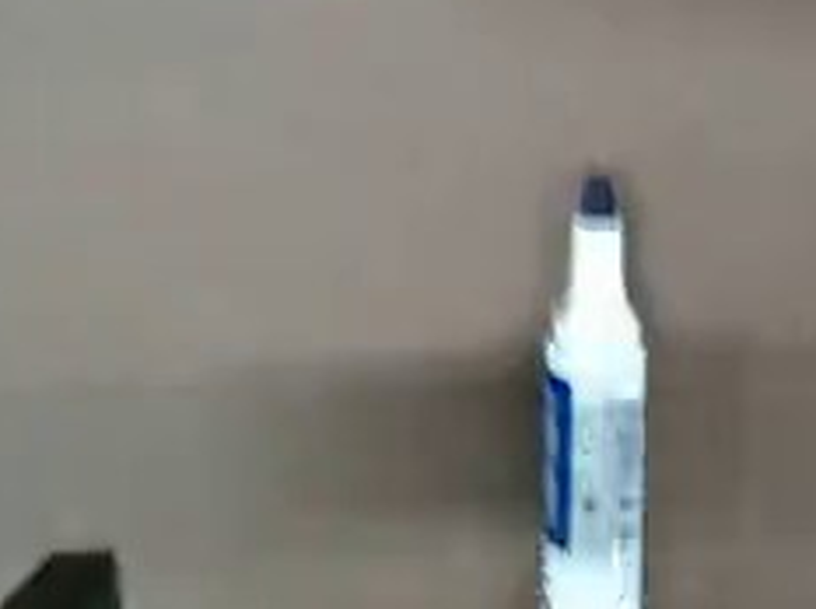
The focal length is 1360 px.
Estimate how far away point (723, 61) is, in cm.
20.8
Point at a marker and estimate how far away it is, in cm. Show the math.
Position in the image: (597, 348)
Opposite edges: (540, 566), (642, 567)
Apparent size = √((642 − 540)² + (567 − 566)²) = 102 px
Physical size ≈ 1.6 cm
Depth = focal length × physical size ÷ apparent size = 1360 × 1.6 ÷ 102 = 21.3 cm
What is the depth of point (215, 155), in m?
0.213
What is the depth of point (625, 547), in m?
0.217
